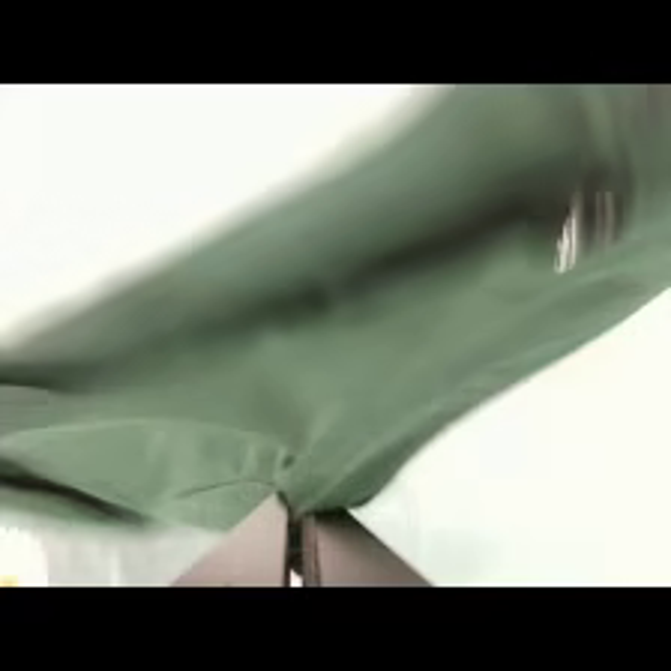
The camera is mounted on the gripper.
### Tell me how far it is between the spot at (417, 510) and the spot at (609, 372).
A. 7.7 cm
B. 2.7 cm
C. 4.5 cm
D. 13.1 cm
D

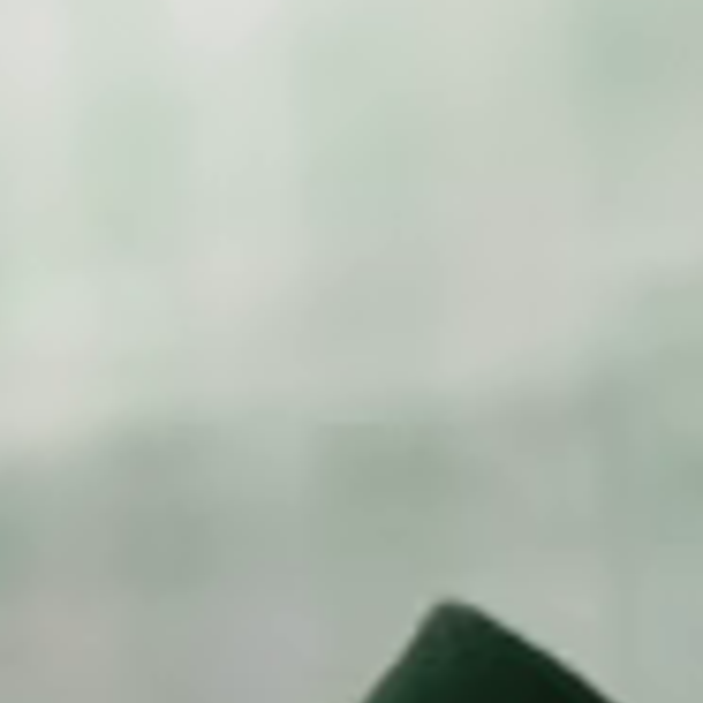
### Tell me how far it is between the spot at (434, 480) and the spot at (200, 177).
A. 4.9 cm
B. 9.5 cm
B

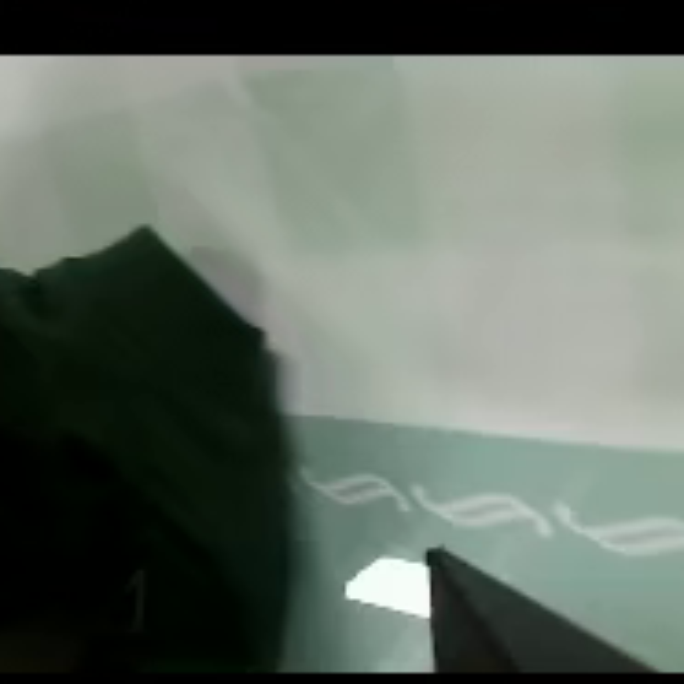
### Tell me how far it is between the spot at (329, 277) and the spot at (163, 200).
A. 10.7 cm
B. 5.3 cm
B

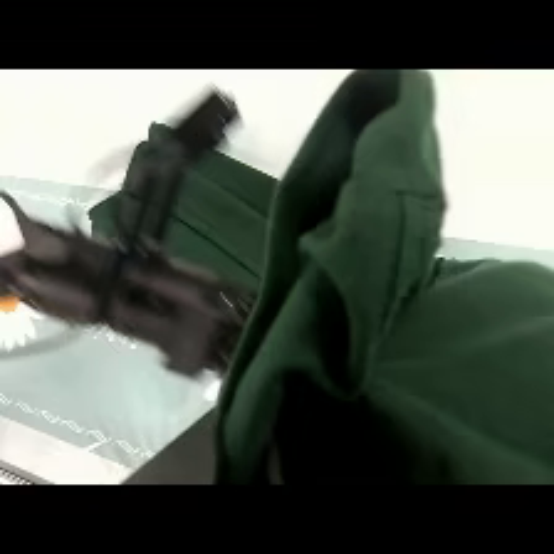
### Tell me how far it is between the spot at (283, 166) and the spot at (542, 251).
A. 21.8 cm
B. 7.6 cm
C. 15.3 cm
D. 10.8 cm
A

